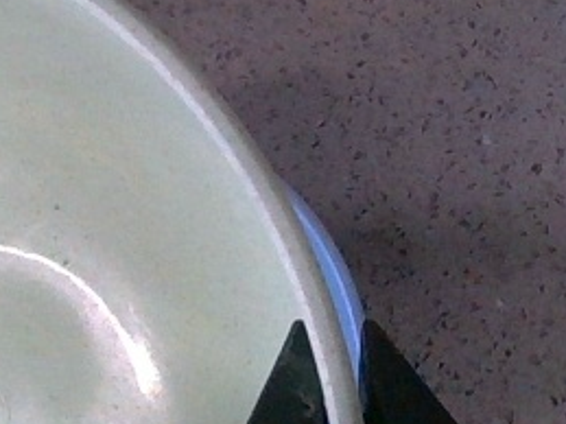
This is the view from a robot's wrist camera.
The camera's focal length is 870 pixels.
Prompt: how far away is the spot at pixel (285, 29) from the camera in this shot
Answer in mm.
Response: 263

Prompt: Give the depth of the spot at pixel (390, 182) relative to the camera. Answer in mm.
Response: 242

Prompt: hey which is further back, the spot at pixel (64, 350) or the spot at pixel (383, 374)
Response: spot at pixel (64, 350)

